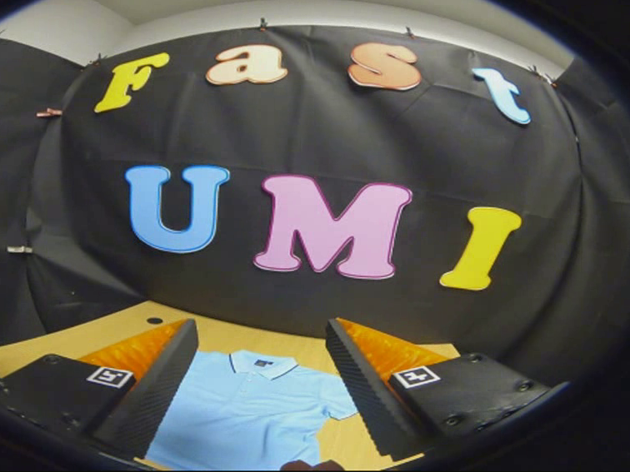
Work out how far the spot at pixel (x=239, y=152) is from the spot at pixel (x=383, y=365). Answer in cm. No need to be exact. 64
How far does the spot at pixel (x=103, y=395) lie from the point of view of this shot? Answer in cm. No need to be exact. 5
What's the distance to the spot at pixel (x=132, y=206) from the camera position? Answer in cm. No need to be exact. 65
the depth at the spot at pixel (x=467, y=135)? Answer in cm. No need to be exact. 58
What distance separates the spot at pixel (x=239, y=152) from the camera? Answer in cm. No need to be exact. 62
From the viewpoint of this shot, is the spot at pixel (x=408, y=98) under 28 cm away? No.
